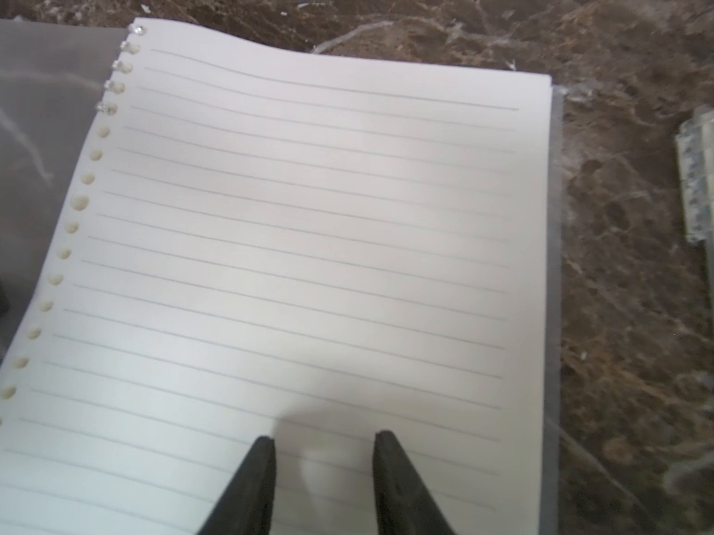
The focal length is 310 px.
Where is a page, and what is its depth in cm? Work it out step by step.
Pixel: (293, 278)
Opposite edges: (38, 284), (544, 298)
Size in pixels = √((544 − 38)² + (298 − 284)²) = 506 px
Physical size ≈ 19.2 cm
Distance from the camera = focal length × physical size ÷ size in pixels = 310 × 19.2 ÷ 506 = 11.8 cm
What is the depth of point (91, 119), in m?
0.14
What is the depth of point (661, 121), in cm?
12.4
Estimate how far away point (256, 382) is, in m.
0.11
